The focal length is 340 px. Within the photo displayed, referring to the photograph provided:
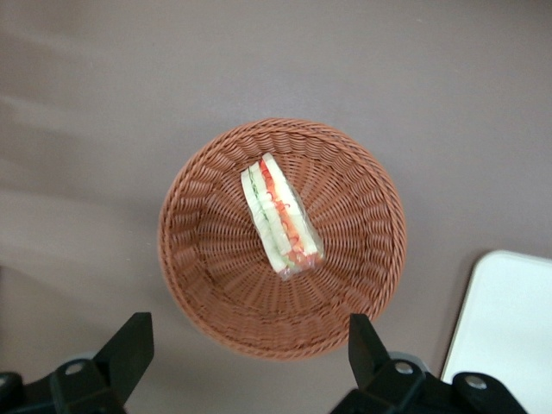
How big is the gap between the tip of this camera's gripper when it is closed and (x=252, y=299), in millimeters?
292

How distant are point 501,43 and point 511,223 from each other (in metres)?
0.231

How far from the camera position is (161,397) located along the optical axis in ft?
1.574

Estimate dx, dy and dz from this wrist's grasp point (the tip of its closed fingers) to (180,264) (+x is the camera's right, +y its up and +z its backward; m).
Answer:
(-0.109, -0.013, -0.249)

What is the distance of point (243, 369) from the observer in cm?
47.4

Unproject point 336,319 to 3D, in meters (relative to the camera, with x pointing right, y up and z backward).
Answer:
(0.075, -0.138, -0.426)

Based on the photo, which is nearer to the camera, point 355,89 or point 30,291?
point 355,89

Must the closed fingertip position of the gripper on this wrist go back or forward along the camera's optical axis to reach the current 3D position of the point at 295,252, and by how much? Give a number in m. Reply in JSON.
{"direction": "forward", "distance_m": 0.156}

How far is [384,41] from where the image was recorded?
0.415 metres

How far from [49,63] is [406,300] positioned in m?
0.560

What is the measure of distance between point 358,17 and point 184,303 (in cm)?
41.0

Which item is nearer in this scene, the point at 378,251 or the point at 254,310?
the point at 378,251

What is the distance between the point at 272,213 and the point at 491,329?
36.4 cm

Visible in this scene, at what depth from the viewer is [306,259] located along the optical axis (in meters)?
0.320

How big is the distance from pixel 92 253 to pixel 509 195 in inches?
22.22

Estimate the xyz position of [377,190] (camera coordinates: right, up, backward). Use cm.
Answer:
(11.6, 2.5, -39.1)

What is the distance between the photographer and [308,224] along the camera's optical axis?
33.8 cm

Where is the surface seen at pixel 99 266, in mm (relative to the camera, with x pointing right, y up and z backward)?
(-244, -74, -453)

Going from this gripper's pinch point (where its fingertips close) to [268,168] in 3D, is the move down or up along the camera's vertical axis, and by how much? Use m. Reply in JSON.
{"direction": "up", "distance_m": 0.101}

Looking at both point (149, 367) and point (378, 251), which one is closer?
point (378, 251)

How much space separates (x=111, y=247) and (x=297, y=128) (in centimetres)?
29.5

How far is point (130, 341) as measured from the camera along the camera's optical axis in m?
0.126

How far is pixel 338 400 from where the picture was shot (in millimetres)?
481

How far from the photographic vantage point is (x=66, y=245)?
17.69 inches

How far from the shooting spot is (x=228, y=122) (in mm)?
428
